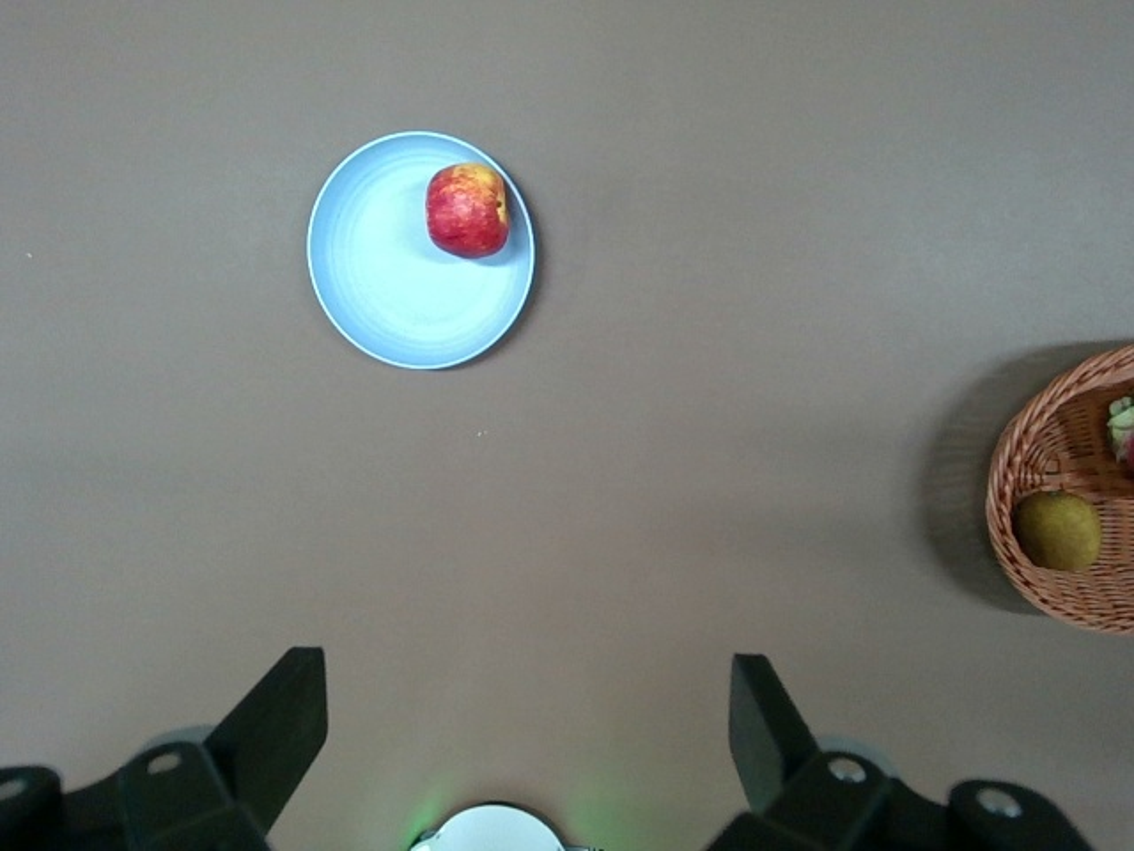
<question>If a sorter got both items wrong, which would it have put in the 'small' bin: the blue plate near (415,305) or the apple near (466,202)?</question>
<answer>the blue plate</answer>
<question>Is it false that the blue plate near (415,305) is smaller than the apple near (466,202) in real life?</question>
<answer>yes</answer>
